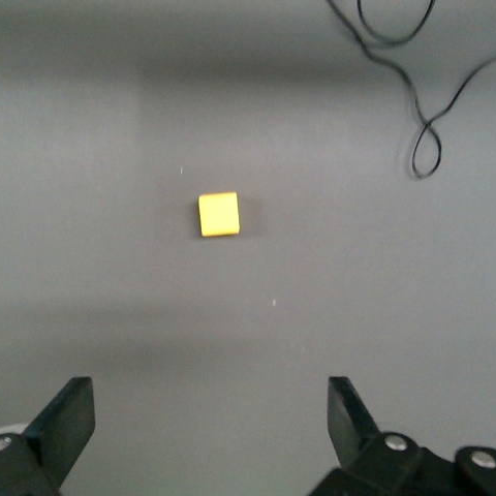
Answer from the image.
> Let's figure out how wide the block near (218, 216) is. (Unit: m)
0.057 meters
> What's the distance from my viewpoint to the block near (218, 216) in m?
0.550 meters
